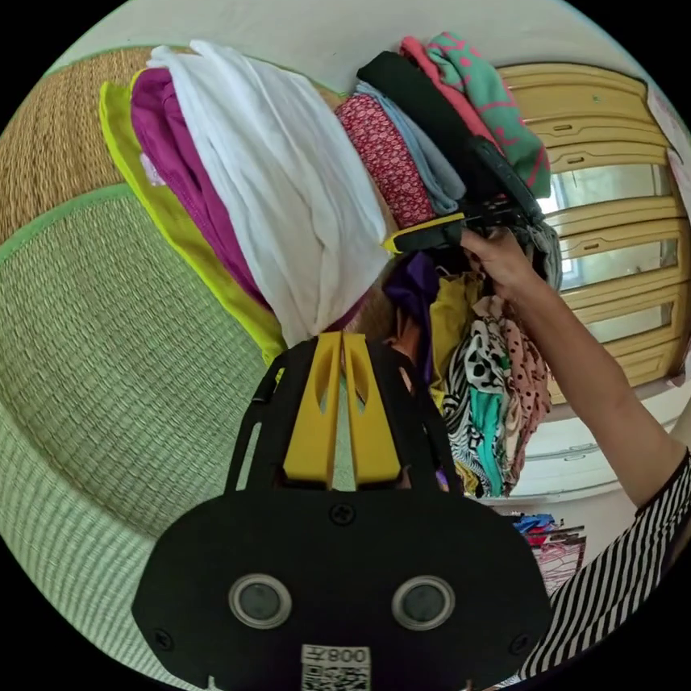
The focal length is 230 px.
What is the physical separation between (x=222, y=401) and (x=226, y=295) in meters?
0.09

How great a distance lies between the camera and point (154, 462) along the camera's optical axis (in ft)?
0.41

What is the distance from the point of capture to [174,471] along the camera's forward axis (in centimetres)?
13.5

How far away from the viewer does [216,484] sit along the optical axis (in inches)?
6.33

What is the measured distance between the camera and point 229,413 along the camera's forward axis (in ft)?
0.61

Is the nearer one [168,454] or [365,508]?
[365,508]

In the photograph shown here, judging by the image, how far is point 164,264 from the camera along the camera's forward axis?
151 millimetres

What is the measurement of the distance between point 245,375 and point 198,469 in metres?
0.10

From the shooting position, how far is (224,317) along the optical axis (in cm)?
19.4

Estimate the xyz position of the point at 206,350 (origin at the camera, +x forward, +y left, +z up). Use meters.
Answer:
(0.177, 0.122, -0.004)

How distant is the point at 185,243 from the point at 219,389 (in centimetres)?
13.3

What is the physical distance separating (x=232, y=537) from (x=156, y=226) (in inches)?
9.05

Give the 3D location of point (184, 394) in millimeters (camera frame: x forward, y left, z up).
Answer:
(156, 131, -40)

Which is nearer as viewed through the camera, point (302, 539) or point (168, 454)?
point (302, 539)

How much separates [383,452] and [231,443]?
0.17 metres

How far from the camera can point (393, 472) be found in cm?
6.3

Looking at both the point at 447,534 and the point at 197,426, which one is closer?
the point at 447,534

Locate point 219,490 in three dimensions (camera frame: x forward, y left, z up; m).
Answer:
(0.162, 0.113, -0.131)

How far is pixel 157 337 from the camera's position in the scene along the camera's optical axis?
144 millimetres

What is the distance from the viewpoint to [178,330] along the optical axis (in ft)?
0.52

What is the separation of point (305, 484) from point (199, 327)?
6.74 inches
